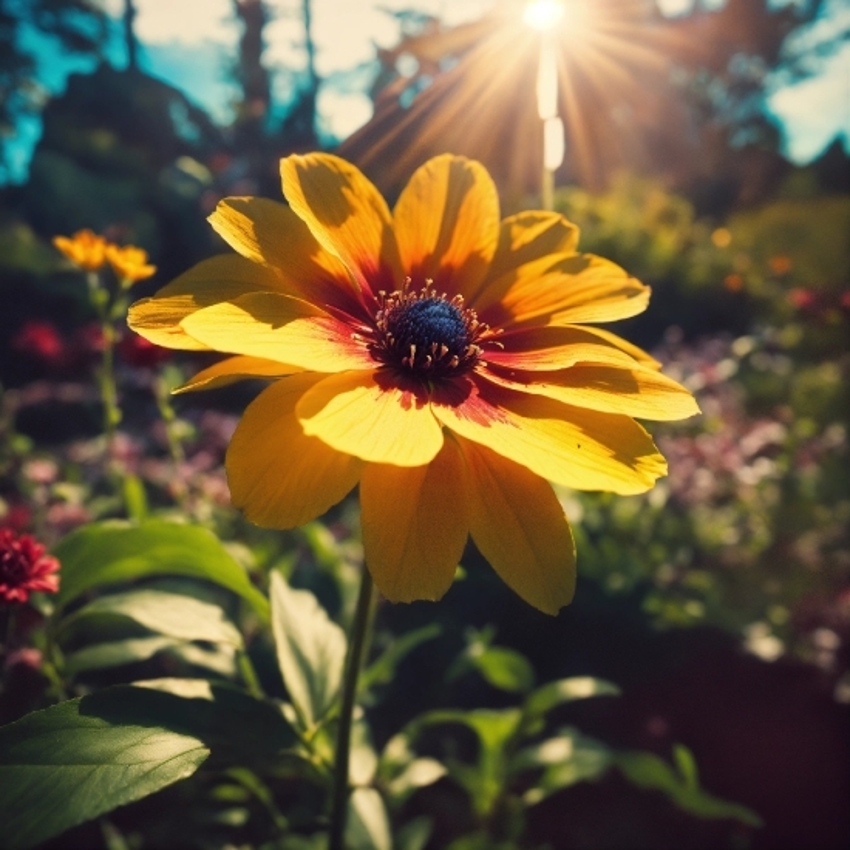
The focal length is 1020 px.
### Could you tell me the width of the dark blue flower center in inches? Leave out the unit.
0.6

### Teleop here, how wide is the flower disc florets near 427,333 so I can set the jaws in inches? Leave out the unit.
0.9

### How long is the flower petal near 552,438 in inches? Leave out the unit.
1.5

